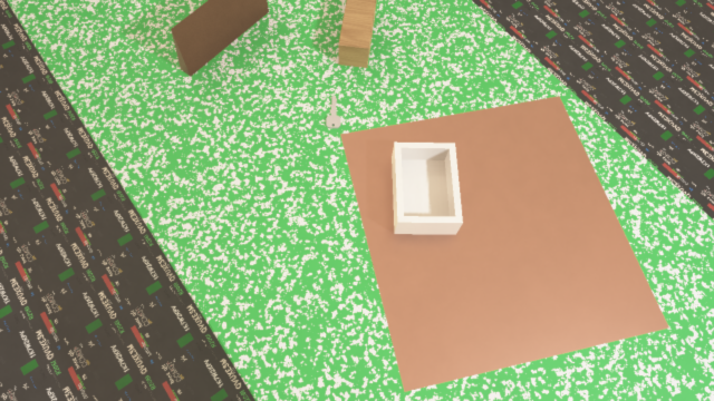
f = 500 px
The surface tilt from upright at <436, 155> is 2 degrees.
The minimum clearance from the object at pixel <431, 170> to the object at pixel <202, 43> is 28.6 cm.
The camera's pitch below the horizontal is 65 degrees.
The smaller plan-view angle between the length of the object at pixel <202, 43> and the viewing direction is 35 degrees.
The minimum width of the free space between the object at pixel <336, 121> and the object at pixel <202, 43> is 16.9 cm.
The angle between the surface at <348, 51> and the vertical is 1 degree.
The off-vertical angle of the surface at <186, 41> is 0 degrees.
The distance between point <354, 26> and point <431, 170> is 22.7 cm.
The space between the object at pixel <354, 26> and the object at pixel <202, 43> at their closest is 11.4 cm.
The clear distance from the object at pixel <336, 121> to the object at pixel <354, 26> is 5.4 cm.
